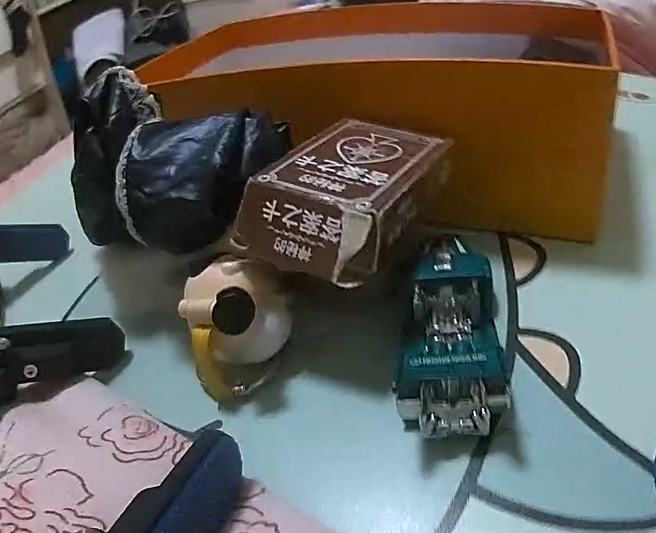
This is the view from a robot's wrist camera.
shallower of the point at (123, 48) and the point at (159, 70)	The point at (159, 70).
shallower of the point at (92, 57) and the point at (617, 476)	The point at (617, 476).
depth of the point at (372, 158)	0.138 meters.
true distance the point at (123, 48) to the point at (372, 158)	1.858 meters.
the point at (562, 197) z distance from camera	0.157 meters.
